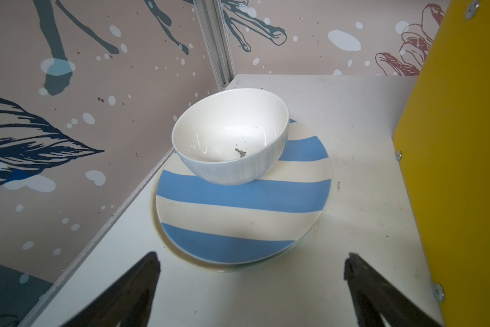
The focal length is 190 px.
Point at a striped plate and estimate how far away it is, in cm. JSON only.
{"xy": [235, 224], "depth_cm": 18.8}
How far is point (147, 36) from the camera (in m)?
0.31
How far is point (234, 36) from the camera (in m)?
0.44
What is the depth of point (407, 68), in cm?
35.5
